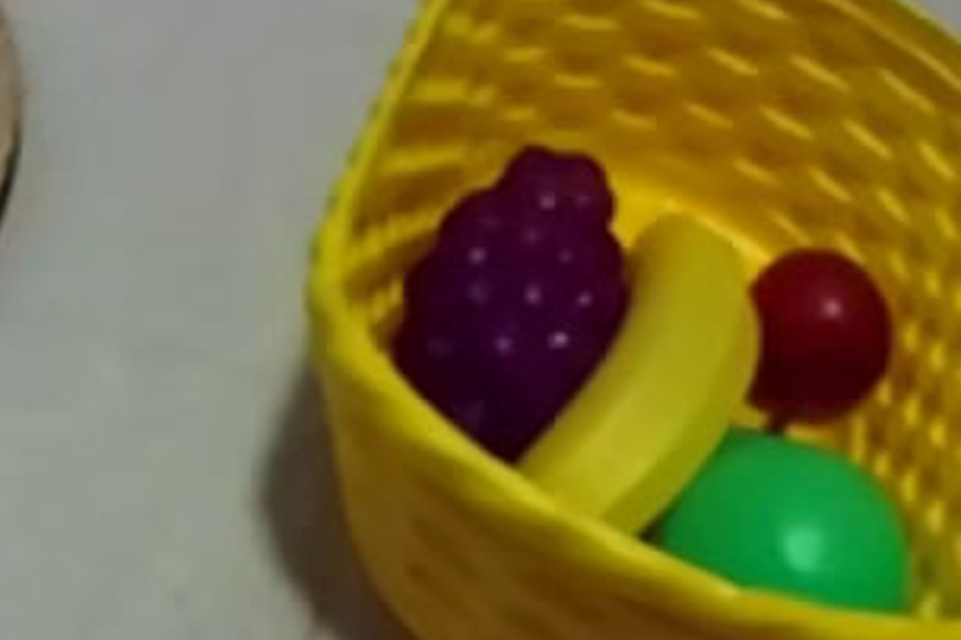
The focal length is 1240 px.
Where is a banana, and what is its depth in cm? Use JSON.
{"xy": [613, 460], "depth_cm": 28.0}
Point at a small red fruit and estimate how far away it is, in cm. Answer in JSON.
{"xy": [813, 289], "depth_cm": 33.6}
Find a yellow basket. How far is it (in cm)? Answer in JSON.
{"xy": [651, 36], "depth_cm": 34.8}
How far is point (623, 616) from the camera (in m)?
0.223
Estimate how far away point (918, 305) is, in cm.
34.6
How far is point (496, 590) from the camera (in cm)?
24.0
